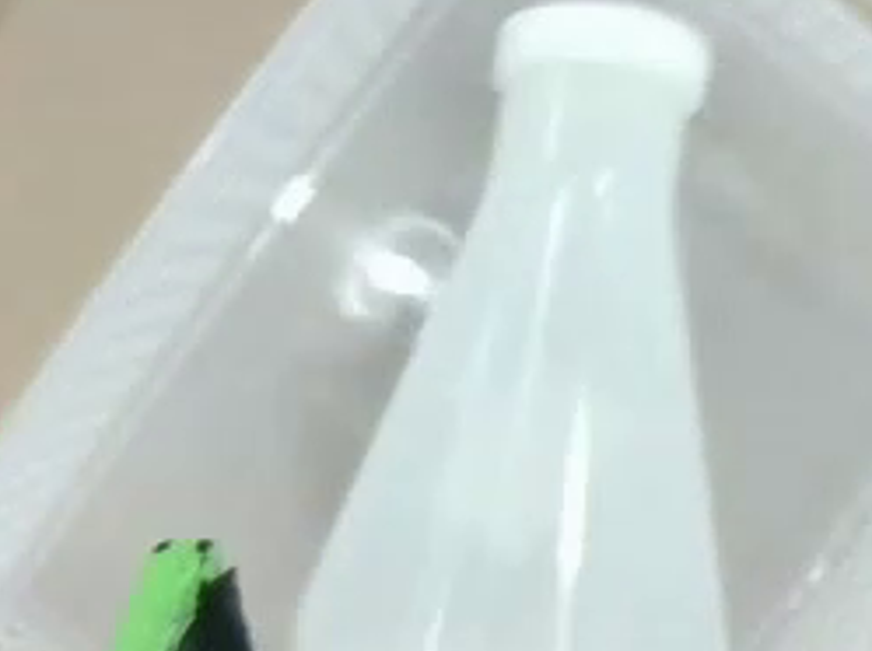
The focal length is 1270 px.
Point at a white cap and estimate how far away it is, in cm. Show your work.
Pixel: (590, 29)
Opposite edges: (500, 39), (709, 54)
Apparent span = √((709 - 500)² + (54 - 39)²) = 210 px
True span ≈ 4.9 cm
Depth = focal length × true span / apparent span = 1270 × 4.9 / 210 = 29.6 cm
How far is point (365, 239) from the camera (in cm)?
33.6
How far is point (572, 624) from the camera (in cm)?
26.7
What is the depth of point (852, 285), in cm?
35.0
